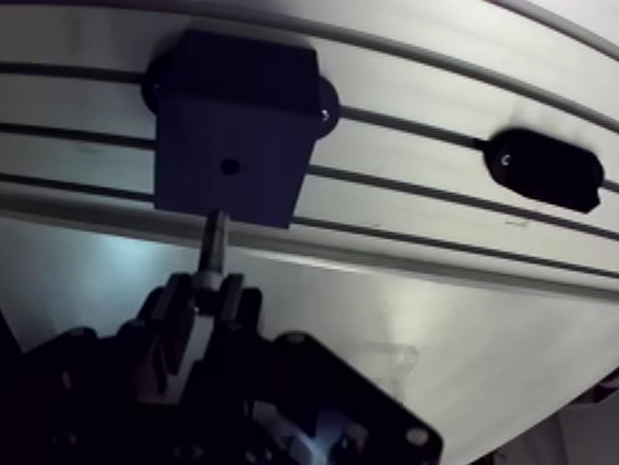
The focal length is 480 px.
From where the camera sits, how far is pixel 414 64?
0.851 ft

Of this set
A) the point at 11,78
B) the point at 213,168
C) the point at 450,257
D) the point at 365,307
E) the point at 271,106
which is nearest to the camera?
the point at 271,106

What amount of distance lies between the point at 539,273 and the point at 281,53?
0.32 metres

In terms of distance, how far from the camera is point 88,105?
27.3cm

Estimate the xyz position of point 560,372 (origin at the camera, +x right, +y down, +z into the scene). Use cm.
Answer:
(33.6, 18.4, 54.8)

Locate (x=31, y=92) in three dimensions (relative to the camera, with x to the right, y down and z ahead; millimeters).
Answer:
(-180, -93, 260)

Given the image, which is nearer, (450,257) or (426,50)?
(426,50)

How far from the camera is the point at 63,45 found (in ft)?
0.78

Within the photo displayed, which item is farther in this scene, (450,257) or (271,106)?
(450,257)

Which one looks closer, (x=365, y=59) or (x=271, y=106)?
(x=271, y=106)

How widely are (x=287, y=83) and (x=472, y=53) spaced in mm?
115

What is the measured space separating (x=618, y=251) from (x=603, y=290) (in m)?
0.07

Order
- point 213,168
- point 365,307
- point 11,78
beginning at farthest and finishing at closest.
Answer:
point 365,307 → point 11,78 → point 213,168

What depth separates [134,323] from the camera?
0.13 m

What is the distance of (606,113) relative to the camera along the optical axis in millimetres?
276

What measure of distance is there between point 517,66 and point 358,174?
13.2cm

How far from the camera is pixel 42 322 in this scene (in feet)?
1.44

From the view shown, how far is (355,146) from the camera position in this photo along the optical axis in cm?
30.5

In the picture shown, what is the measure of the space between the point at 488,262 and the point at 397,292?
0.283ft

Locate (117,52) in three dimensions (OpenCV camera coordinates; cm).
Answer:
(-11.1, -10.6, 24.6)

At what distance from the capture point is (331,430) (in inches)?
4.13

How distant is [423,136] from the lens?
0.30m

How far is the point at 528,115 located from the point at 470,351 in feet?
0.97
